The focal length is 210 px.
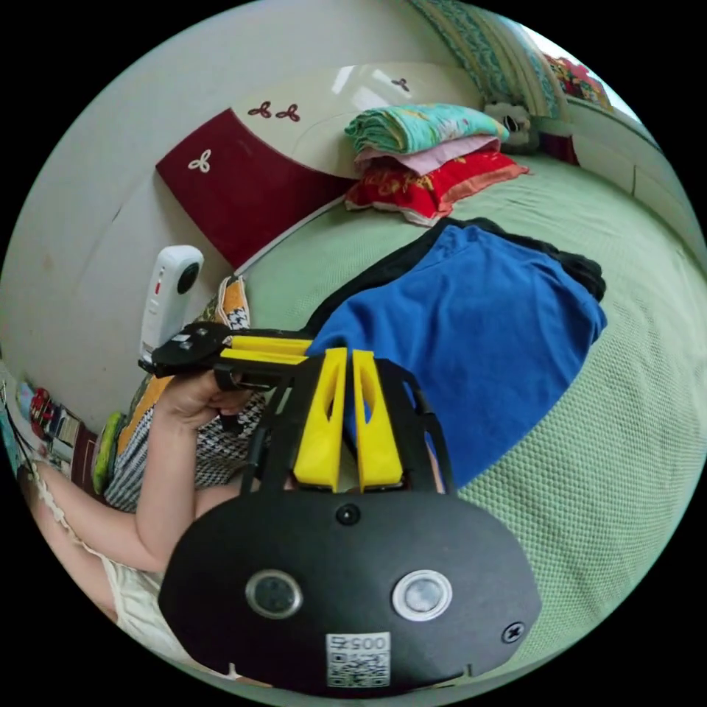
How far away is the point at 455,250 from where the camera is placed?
24.7 cm

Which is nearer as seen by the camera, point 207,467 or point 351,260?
point 351,260

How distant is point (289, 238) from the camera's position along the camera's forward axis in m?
0.70

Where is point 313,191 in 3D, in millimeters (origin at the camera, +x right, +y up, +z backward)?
(-167, 627, -607)

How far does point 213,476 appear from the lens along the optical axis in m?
0.67

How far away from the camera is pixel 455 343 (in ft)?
0.65

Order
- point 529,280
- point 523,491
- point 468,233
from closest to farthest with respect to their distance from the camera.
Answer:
1. point 523,491
2. point 529,280
3. point 468,233

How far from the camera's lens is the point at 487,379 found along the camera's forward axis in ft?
0.58

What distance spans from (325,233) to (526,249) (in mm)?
610

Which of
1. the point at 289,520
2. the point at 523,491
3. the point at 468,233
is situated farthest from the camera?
the point at 468,233

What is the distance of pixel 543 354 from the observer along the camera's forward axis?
15.5cm

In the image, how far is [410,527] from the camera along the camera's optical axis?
4.2 centimetres

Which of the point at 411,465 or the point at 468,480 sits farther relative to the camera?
the point at 468,480

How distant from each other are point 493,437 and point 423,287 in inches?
7.25

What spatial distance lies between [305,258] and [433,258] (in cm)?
43.8

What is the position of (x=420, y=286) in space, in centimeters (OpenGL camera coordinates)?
(7.8, 9.2, -23.9)

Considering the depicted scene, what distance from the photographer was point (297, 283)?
0.51m

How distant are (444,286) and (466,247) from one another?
83mm

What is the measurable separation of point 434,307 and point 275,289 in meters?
0.48

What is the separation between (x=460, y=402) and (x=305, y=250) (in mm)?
631

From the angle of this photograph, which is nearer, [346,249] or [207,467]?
[346,249]

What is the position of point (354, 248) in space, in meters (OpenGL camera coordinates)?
(-0.009, 0.296, -0.499)

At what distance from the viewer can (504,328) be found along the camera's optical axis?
178mm
